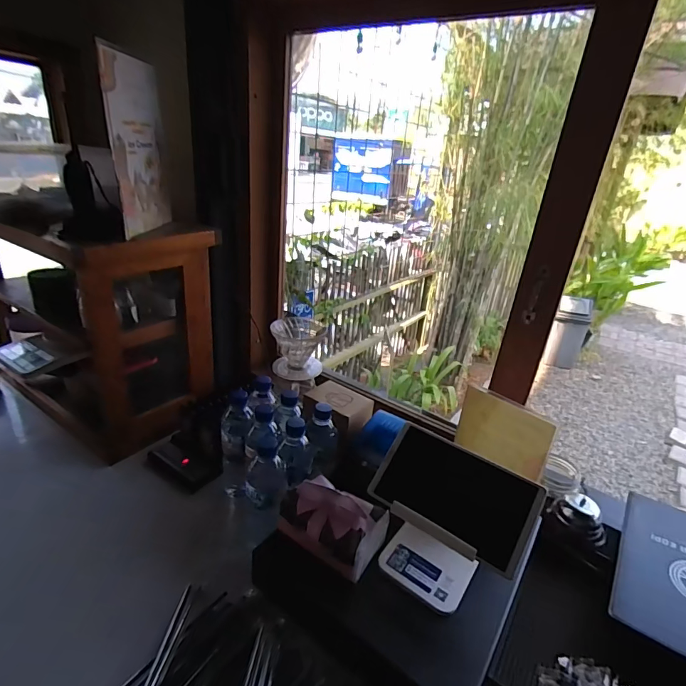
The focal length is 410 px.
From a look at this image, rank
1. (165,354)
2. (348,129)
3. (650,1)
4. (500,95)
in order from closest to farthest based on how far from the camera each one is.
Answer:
(650,1), (165,354), (348,129), (500,95)

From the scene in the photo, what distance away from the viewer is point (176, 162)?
2.813 feet

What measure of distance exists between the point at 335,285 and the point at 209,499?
6.139 feet

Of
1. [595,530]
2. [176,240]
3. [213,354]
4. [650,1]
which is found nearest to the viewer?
[650,1]

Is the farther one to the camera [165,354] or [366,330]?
[366,330]

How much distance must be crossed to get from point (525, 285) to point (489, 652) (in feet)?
1.791

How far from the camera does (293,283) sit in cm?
123.1

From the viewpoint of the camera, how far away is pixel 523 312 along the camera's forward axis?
2.423 ft

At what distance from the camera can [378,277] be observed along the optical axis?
284.1cm

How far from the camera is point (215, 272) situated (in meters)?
0.950

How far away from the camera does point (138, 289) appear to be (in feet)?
2.736

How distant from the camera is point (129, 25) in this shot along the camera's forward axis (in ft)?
2.574

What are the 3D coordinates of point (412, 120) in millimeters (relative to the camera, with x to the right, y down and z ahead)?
(429, -1376, 2534)

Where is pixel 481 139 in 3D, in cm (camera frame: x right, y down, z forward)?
(86.3, -126.6, 255.3)

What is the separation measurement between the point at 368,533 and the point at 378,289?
2.395 metres

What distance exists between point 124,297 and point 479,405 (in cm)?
70.2

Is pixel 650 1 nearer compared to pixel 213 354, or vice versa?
pixel 650 1

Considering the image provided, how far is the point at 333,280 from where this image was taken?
2.496 m

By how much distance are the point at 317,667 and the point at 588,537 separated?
505mm

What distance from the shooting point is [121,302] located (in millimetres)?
803

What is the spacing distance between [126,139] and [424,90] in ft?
7.621

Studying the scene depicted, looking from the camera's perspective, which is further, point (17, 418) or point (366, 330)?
point (366, 330)

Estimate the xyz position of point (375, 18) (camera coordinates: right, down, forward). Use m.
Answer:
(0.068, -0.683, 0.861)
